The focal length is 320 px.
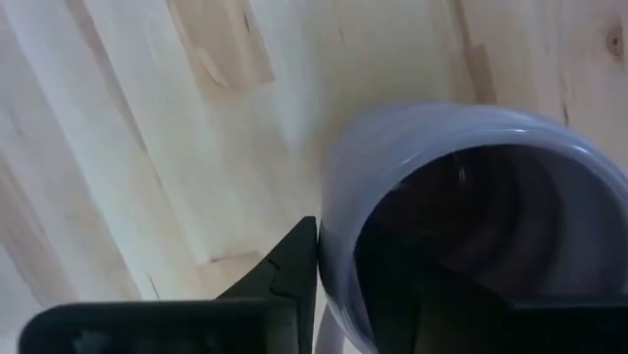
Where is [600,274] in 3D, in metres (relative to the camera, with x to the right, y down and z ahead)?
(0.096, 0.033, 0.106)

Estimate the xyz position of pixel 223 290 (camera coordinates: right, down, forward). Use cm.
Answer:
(-5.8, 7.4, 20.7)

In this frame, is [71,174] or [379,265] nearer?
[379,265]

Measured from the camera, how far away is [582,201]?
10.8cm

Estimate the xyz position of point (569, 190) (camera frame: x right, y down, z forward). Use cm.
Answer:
(9.0, 0.5, 11.1)

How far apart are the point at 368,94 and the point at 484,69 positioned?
6.1 cm

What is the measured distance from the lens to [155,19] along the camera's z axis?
173 millimetres

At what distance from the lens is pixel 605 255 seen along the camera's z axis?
10.5 cm

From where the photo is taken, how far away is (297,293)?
2.37 inches

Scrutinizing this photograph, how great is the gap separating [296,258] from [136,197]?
0.531ft

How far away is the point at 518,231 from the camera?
5.41 inches

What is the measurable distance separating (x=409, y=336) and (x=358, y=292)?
0.03 metres

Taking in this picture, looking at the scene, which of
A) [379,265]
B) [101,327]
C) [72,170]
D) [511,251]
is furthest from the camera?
[72,170]

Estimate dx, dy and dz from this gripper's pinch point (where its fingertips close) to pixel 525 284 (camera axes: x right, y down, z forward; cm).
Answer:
(7.3, 2.4, 1.6)

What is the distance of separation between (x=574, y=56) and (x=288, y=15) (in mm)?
148

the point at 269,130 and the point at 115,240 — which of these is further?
the point at 115,240

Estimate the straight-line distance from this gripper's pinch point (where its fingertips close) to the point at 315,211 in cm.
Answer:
8.2

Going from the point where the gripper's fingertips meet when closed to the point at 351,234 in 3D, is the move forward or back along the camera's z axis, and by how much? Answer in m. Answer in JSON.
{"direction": "back", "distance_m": 0.022}

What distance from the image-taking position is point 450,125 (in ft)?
0.28

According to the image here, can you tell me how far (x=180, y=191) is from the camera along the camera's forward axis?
194mm

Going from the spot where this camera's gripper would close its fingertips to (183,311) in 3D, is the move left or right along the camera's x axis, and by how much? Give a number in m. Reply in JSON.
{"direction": "left", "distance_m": 0.025}

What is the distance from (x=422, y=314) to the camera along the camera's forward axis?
0.200ft

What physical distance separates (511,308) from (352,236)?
50 mm

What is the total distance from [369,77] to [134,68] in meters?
0.13

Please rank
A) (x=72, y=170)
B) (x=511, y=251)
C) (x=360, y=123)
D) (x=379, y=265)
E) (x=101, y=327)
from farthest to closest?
(x=72, y=170), (x=360, y=123), (x=511, y=251), (x=379, y=265), (x=101, y=327)

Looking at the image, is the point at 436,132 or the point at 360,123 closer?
the point at 436,132

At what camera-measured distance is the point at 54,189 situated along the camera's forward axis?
0.20 m
